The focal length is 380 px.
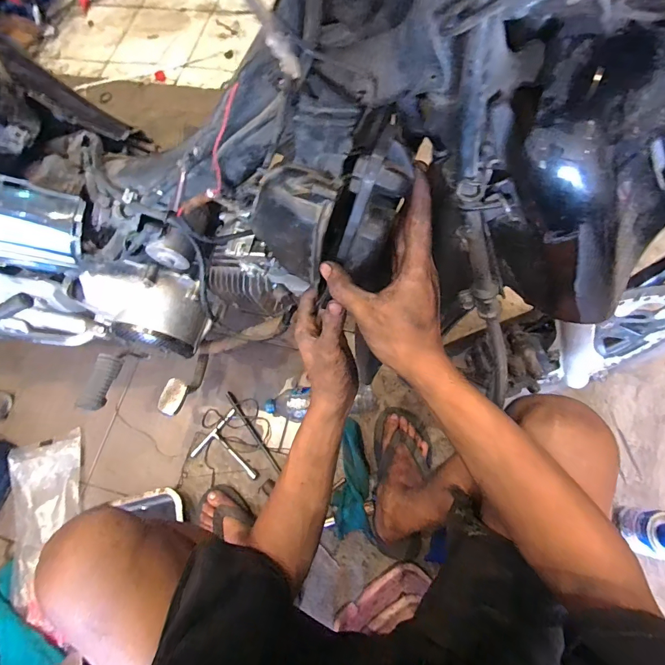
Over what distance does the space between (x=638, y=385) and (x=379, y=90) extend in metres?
0.890

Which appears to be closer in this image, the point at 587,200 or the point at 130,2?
the point at 587,200

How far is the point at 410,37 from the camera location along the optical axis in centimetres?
22.4

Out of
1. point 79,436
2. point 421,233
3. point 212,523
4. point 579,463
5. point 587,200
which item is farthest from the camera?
point 79,436

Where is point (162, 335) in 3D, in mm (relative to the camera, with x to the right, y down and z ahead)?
(-261, 5, 589)

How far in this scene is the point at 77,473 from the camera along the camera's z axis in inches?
34.97

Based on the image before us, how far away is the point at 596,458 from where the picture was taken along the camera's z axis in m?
0.361

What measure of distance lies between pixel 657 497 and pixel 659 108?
818 mm

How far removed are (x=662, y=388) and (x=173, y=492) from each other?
3.486 ft

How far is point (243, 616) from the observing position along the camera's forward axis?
408 millimetres

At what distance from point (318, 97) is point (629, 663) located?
43.9cm

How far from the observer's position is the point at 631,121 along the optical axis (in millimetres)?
216

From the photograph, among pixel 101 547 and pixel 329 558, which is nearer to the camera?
pixel 101 547

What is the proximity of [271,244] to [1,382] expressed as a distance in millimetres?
1060

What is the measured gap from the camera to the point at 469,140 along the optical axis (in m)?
0.241

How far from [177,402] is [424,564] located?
0.550m

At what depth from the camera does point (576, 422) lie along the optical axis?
0.366 m

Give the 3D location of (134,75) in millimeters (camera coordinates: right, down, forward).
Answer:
(-715, -928, 1387)

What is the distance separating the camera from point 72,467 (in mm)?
905

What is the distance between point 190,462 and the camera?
0.869 metres

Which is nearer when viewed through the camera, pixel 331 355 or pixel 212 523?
pixel 331 355

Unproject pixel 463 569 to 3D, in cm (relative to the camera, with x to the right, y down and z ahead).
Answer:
(15.8, 28.6, 46.3)

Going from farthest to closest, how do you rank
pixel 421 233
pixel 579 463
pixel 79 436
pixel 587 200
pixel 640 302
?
pixel 79 436
pixel 640 302
pixel 579 463
pixel 421 233
pixel 587 200
